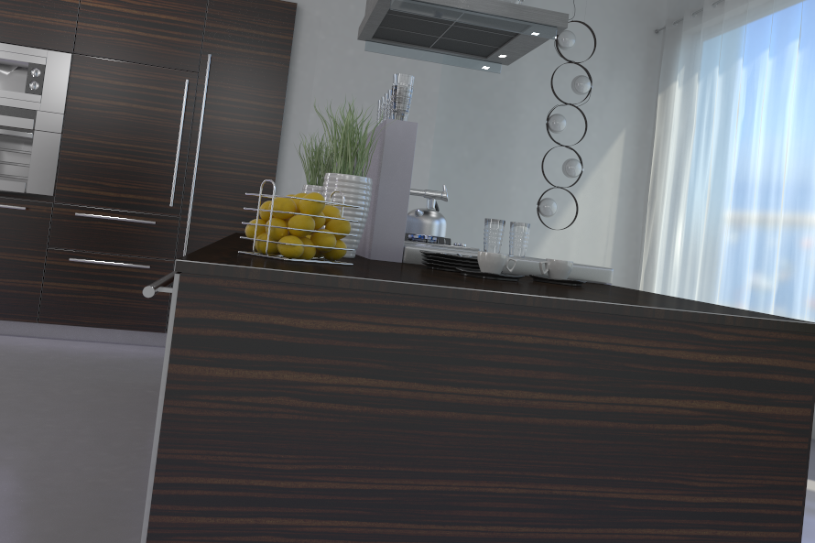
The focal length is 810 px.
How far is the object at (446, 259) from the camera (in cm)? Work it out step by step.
Opposite edges: (422, 259), (478, 263)
Real size ≈ 16.1 cm
Size in pixels = √((478 - 422)² + (263 - 259)²) = 56 px
Depth = focal length × real size / size in pixels = 810 × 16.1 / 56 = 232.9 cm
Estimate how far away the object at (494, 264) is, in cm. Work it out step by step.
Opposite edges: (458, 269), (523, 276)
Real size ≈ 17.1 cm
Size in pixels = √((523 - 458)² + (276 - 269)²) = 65 px
Depth = focal length × real size / size in pixels = 810 × 17.1 / 65 = 213.1 cm
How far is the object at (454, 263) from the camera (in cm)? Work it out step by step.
Opposite edges: (422, 260), (478, 265)
Real size ≈ 16.3 cm
Size in pixels = √((478 - 422)² + (265 - 260)²) = 56 px
Depth = focal length × real size / size in pixels = 810 × 16.3 / 56 = 235.8 cm
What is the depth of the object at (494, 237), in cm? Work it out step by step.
Opposite edges: (495, 218), (491, 252)
Real size ≈ 11.6 cm
Size in pixels = √((495 - 491)² + (252 - 218)²) = 34 px
Depth = focal length × real size / size in pixels = 810 × 11.6 / 34 = 276.4 cm
